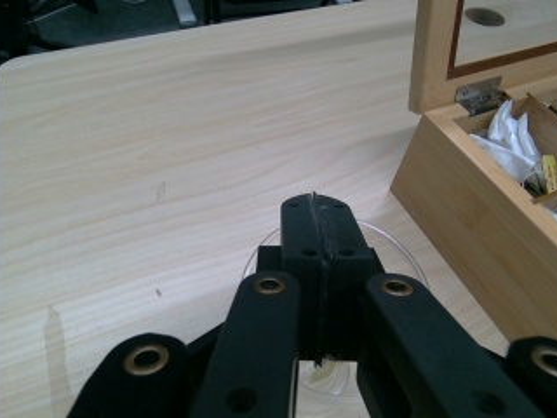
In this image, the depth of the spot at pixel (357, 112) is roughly 35 centimetres.
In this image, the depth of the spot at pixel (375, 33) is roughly 43 centimetres.
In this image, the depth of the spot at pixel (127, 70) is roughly 37 centimetres.
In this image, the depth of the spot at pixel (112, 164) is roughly 30 centimetres.
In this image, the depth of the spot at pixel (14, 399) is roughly 19 centimetres.
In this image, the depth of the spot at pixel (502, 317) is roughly 22 centimetres.
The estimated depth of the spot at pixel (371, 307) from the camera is 7 centimetres.
